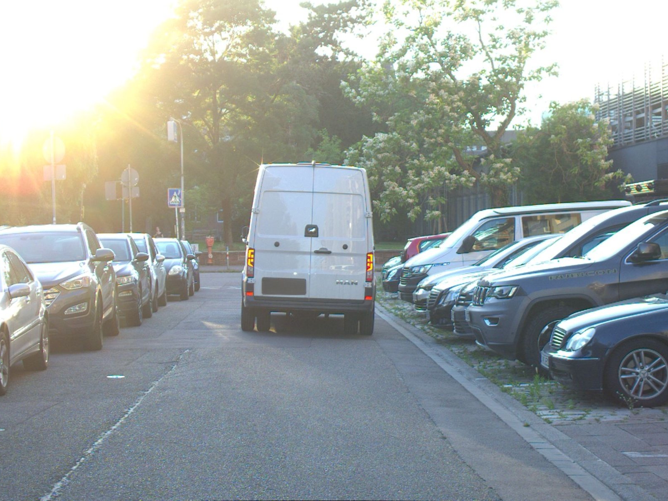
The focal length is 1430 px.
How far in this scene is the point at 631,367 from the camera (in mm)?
12457

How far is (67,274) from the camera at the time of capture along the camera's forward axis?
18.4 metres

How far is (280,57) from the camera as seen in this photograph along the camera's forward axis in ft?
262

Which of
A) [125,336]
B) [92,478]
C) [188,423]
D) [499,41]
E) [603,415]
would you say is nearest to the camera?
[92,478]

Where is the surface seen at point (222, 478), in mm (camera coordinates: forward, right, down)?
(8760, -684, 1388)

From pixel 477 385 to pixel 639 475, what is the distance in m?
5.92

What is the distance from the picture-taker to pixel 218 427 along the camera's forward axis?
11.1 m

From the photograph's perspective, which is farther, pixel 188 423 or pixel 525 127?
pixel 525 127

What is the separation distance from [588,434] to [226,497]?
13.6ft

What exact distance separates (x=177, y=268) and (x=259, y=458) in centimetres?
2074

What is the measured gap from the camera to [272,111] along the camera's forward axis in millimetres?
78598

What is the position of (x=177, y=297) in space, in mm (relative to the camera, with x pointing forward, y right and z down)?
(30779, -3365, 1005)

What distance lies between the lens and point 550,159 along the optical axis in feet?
229

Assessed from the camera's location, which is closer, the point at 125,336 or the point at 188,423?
the point at 188,423

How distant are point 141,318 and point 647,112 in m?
54.5

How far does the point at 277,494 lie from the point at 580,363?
504 centimetres

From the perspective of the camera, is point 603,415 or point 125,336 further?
point 125,336

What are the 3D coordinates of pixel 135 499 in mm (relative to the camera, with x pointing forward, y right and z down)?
(8002, -1115, 1385)

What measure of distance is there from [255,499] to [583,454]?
3.13 meters

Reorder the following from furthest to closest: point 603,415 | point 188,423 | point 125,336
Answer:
point 125,336 > point 603,415 > point 188,423

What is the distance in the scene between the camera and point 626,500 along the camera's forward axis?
8559 millimetres

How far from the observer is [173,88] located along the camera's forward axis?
76390mm

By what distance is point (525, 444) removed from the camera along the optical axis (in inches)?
427
